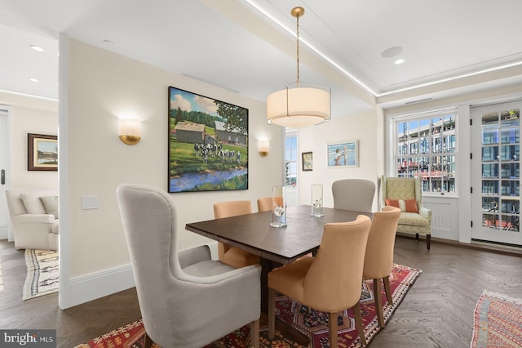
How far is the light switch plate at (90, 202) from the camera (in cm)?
227.7
